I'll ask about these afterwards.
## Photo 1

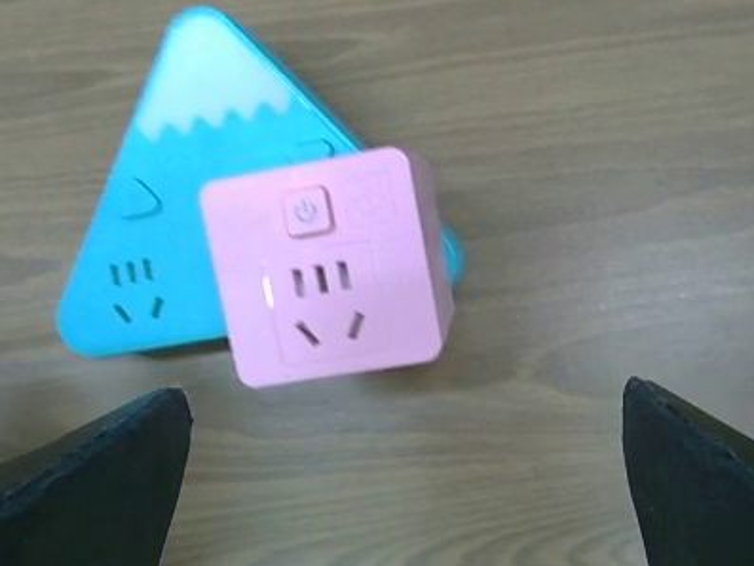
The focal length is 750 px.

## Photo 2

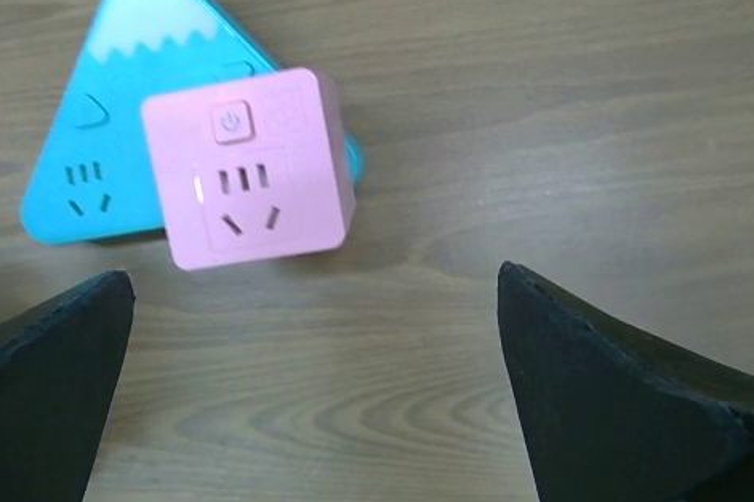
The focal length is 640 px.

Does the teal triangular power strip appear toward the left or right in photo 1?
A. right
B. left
B.
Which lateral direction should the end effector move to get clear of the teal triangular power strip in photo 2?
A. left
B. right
B.
